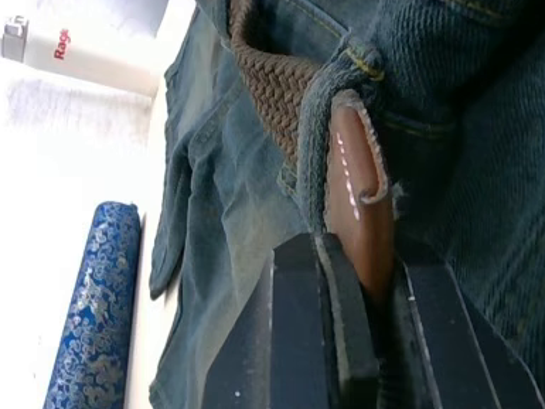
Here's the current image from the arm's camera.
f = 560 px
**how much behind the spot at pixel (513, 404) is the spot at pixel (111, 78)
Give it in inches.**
My estimate is 28.6 inches.

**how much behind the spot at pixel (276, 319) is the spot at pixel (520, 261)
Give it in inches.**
My estimate is 1.5 inches.

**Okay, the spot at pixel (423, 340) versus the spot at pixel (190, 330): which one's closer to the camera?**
The spot at pixel (423, 340) is nearer.

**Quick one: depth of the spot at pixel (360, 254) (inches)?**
Maybe 2.9 inches.

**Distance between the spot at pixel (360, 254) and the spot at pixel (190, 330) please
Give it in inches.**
roughly 11.9 inches

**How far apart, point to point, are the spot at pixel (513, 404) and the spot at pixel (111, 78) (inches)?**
I get 31.2 inches.

